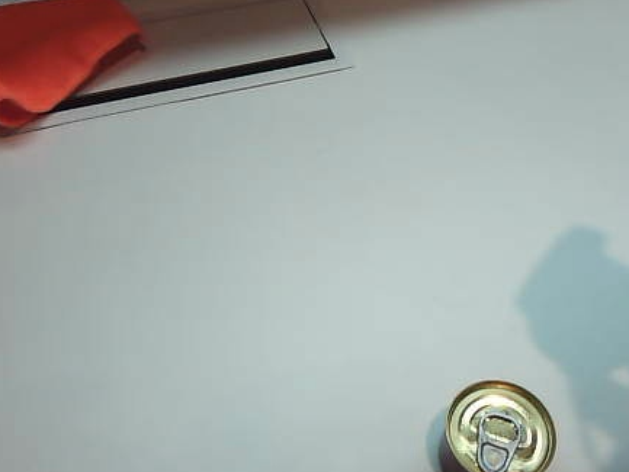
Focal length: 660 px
> what depth is the spot at (323, 423) at
Round it.
0.36 metres
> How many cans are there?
There is one can.
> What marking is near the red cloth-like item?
Thin and thick dark lines
> Depth reading at the resting can seen at (497, 439)? Round it.
0.31 metres
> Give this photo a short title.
Pull-tab can on white surface
> Who's closer to the camera, the spot at (488, 186) or the spot at (536, 39)?
the spot at (488, 186)
> Depth of the spot at (496, 389) from the viewer? Round it.
0.33 metres
